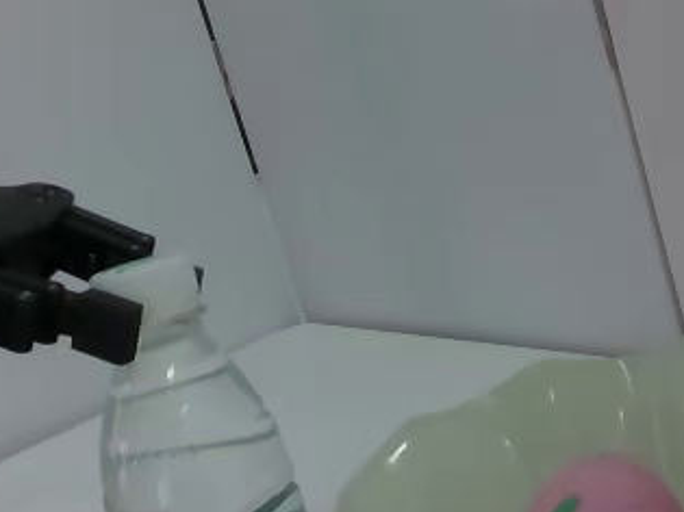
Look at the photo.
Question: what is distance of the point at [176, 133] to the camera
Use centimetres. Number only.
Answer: 96.1

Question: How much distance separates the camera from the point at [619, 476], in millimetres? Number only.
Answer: 479

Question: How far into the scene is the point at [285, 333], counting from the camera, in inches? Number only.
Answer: 39.7

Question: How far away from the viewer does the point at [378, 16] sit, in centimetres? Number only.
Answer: 79.2

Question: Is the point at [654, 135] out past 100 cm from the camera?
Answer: no

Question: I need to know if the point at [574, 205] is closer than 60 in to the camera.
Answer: yes

